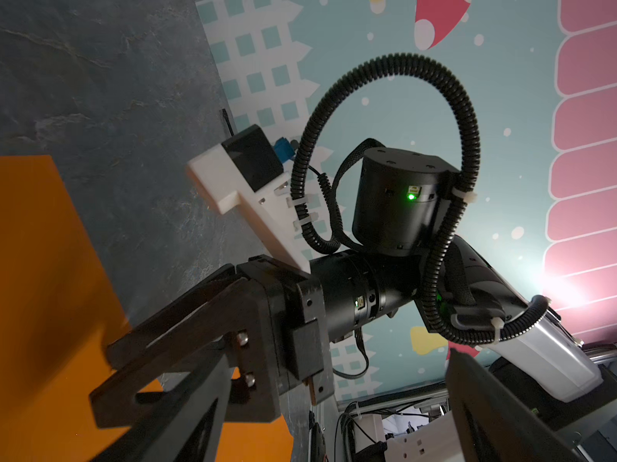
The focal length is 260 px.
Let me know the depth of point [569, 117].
About 19 in
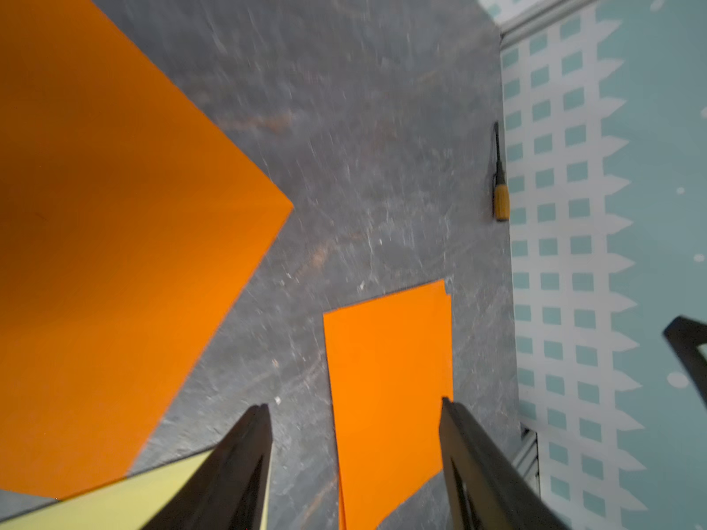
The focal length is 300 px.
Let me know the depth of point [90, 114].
About 6 in
